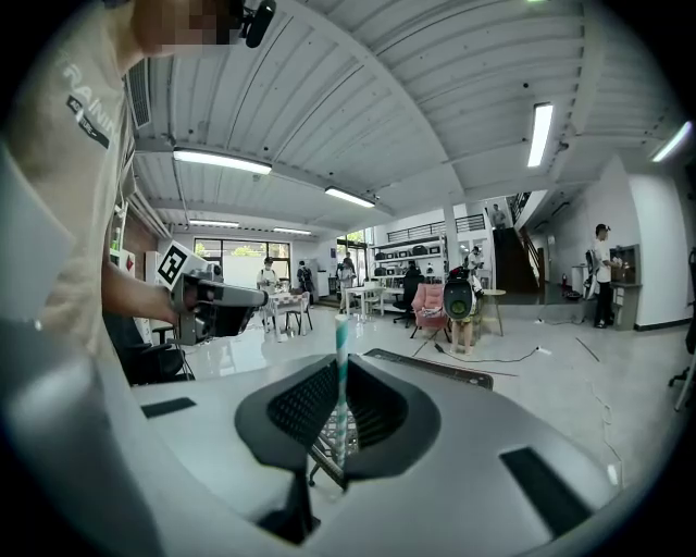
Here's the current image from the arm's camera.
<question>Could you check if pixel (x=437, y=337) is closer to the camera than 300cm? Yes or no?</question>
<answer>yes</answer>
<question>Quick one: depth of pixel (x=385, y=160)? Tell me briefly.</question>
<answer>Around 225cm.</answer>
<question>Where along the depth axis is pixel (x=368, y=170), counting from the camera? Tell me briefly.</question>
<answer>About 253cm from the camera.</answer>
